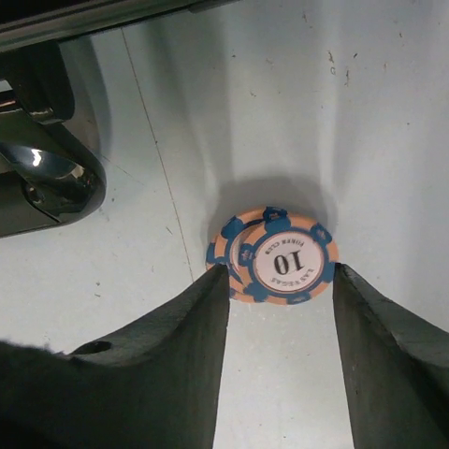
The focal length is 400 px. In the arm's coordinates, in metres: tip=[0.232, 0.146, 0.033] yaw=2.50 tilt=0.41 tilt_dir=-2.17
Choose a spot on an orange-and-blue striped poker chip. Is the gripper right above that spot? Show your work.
Orange-and-blue striped poker chip: pixel (288, 253)
Going straight down, the gripper lands at: (281, 258)
Gap right in the picture ~ 0.003 m
Gap up in the picture ~ 0.002 m
Picture right, in the arm's axes = (cos(yaw), sin(yaw)) = (cos(2.50), sin(2.50)) = (-0.801, 0.598)
Picture up, in the arm's axes = (-sin(yaw), cos(yaw)) = (-0.598, -0.801)
Move = gap right * picture right + gap up * picture up = 0.003 * (-0.801, 0.598) + 0.002 * (-0.598, -0.801) = (-0.004, 0.000) m
New position = tip + move = (0.232, 0.146) + (-0.004, 0.000) = (0.228, 0.146) m
Length of the move = sqrt((-0.004)**2 + 0.000**2) = 0.004 m
Lined up (within 0.02 m)? 0.004 < 0.02, so yes
